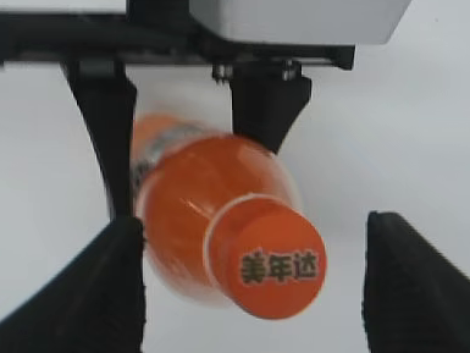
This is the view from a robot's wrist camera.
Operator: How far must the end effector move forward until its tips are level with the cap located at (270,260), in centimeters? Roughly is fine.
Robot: 3 centimeters more.
